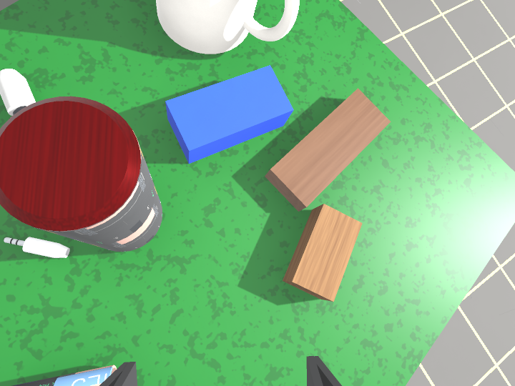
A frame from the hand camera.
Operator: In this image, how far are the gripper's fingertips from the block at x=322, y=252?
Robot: 16.7 cm.
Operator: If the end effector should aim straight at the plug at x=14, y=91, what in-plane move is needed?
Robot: Left by 15.6 cm and up by 10.1 cm.
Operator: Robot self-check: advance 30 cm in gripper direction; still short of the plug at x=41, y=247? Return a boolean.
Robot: False
